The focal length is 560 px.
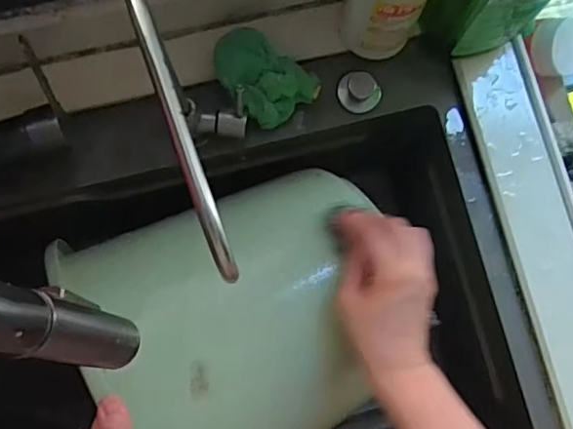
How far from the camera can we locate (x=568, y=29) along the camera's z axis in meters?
0.622

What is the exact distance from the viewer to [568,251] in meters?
0.522

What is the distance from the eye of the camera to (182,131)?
262 millimetres

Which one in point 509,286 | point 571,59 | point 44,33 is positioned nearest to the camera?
point 44,33

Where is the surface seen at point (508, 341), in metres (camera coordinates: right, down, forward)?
(0.210, 0.121, 0.523)

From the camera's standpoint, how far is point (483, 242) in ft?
1.752

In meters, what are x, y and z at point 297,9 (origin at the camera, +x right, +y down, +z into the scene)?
(0.011, -0.201, 0.549)

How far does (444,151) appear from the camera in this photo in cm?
55.8

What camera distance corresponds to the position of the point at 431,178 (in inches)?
23.70

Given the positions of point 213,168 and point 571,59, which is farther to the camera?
point 571,59

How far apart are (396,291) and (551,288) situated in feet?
0.603

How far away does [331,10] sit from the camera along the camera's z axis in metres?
0.542

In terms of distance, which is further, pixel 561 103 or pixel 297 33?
pixel 561 103

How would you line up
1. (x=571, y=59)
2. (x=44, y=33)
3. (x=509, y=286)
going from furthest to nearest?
(x=571, y=59), (x=509, y=286), (x=44, y=33)

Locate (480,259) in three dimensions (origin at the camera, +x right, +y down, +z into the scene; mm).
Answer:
(188, 44, 535)

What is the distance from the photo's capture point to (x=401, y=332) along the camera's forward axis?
42.9 cm

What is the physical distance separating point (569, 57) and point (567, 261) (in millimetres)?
272

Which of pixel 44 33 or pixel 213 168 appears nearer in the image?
pixel 44 33

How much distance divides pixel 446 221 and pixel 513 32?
7.73 inches

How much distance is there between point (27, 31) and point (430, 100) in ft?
1.211

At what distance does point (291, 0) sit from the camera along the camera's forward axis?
1.753 feet

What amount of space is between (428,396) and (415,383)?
1.3 cm

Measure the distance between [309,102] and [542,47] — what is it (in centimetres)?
29.1
